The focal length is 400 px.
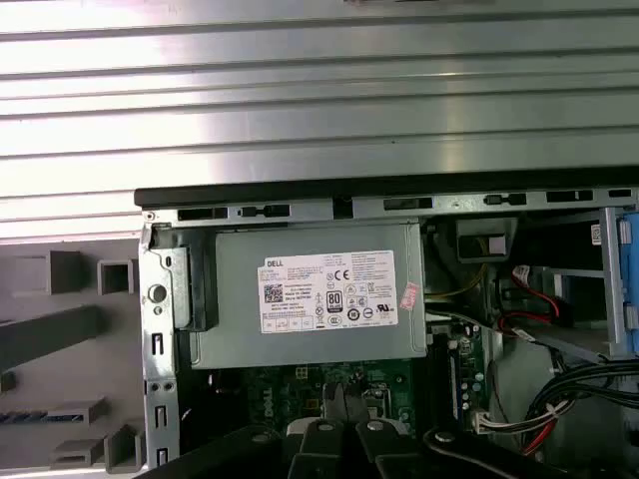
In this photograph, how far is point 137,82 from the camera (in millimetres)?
382

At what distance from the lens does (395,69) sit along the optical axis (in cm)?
38.8

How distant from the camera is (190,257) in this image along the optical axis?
21.2cm

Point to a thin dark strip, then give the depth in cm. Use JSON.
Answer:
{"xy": [40, 417], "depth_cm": 35.2}

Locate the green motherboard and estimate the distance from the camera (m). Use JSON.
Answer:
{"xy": [301, 384], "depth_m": 0.359}

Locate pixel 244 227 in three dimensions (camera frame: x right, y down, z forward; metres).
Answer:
(-0.041, -0.010, 0.220)

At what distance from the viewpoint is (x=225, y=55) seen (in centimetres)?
38.4

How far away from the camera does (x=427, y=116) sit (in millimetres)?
387

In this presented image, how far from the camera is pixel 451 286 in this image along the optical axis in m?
0.374

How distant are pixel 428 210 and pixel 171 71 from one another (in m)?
0.303

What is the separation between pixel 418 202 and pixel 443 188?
1.6cm

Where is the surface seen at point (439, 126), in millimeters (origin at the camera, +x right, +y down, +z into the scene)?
(119, -116, 387)

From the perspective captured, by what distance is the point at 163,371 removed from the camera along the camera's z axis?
207mm

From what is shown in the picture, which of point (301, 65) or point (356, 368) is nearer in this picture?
point (356, 368)

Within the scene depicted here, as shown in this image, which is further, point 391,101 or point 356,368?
point 391,101

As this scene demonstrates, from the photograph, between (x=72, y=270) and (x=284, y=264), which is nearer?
(x=284, y=264)

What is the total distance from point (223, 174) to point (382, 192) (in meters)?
0.213

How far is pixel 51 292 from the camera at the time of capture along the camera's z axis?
0.330 metres

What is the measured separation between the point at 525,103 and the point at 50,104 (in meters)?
0.466
